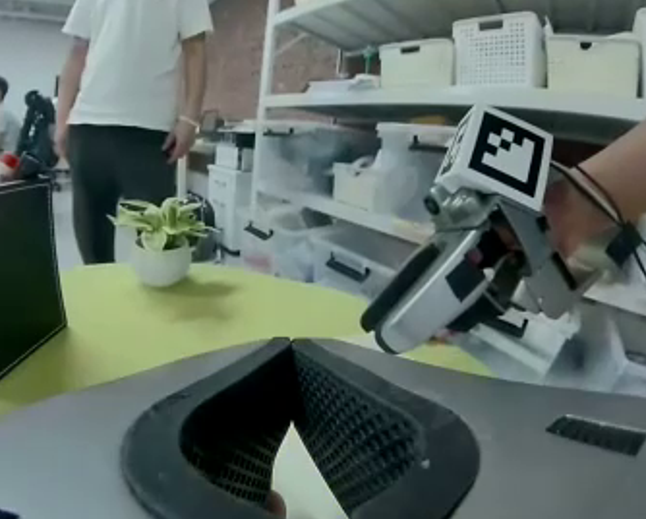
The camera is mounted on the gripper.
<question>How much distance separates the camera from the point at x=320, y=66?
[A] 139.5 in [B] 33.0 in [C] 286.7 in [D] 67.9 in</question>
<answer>D</answer>
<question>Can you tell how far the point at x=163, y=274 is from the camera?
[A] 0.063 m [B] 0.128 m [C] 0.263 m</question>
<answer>C</answer>
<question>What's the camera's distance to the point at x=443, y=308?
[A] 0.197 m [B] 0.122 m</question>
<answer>A</answer>
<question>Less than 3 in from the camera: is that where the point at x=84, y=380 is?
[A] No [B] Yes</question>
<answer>A</answer>
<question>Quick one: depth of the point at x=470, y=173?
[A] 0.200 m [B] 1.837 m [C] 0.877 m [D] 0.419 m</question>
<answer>A</answer>
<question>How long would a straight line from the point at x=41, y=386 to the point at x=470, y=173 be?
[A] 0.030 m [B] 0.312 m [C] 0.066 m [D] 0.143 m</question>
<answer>B</answer>
